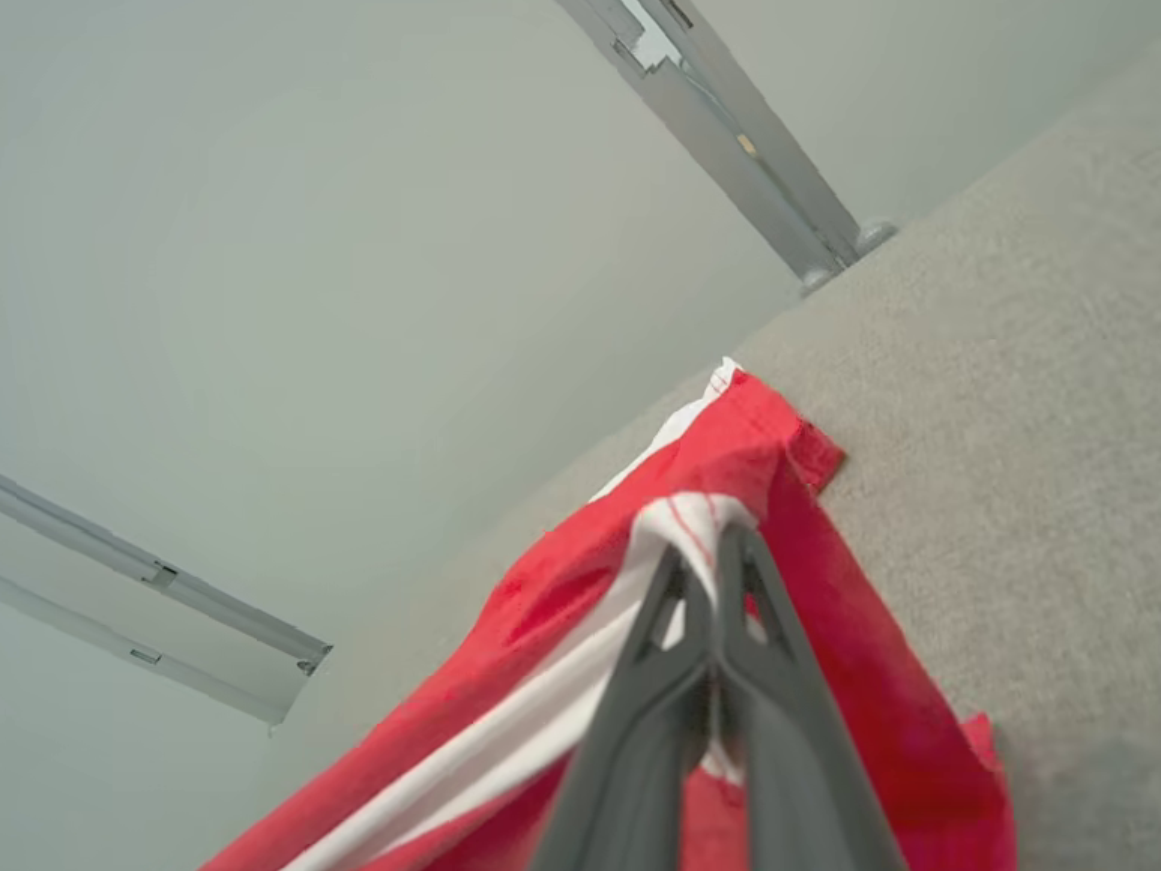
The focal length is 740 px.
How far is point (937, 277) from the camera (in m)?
0.319
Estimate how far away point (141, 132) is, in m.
0.622
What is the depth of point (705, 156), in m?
0.641
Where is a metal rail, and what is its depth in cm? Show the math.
Pixel: (705, 107)
Edge pixels: (666, 127), (737, 65)
Span in pixels = √((737 − 666)² + (127 − 65)²) = 94 px
Physical span ≈ 7.5 cm
Depth = focal length × physical span / span in pixels = 740 × 7.5 / 94 = 59.0 cm
